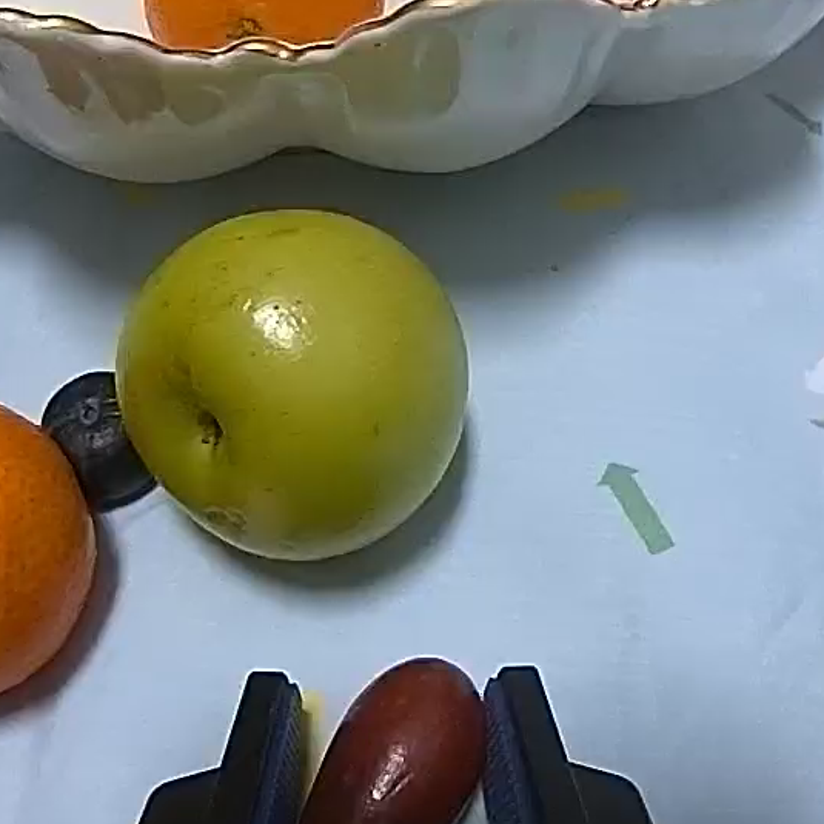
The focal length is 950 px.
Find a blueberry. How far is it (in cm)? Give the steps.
Location: (88, 436)
Endpoints: (69, 381), (119, 508)
Size in pixels = sqrt((119 - 69)^2 + (508 - 381)^2) = 136 px
True size: about 2.2 cm
Distance = focal length * true size / size in pixels = 950 * 2.2 / 136 = 15.4 cm
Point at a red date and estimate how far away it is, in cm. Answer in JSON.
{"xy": [388, 784], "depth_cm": 10.8}
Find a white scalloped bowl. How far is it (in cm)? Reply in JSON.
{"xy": [219, 114], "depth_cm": 13.1}
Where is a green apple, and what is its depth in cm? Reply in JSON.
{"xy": [294, 384], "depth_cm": 11.3}
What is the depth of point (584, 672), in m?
0.13
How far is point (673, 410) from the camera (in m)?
0.15
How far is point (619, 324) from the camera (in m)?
0.16
